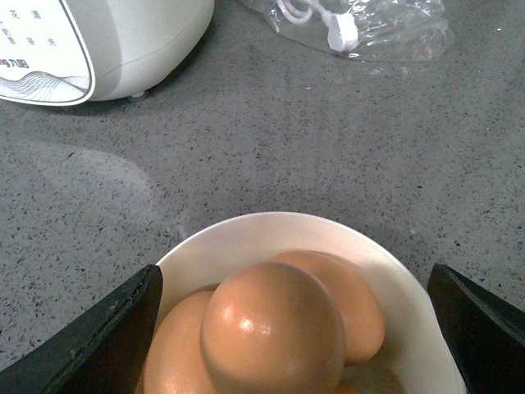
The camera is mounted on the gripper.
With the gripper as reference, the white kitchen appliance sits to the left.
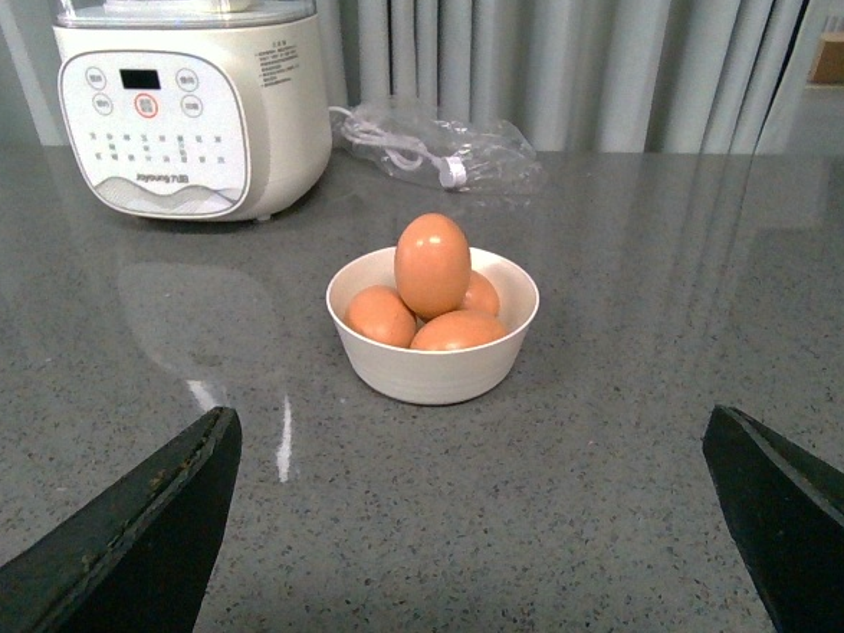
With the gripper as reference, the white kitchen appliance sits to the left.
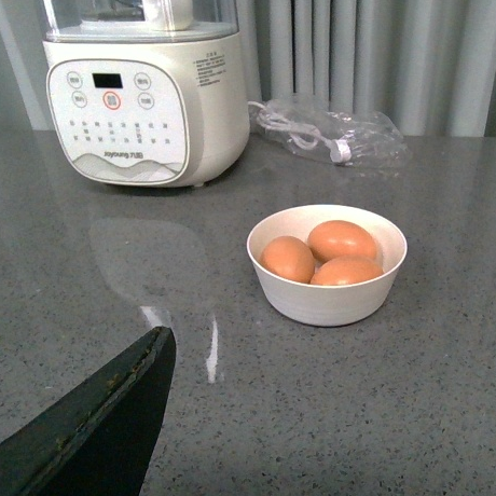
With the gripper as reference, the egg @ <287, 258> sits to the left.
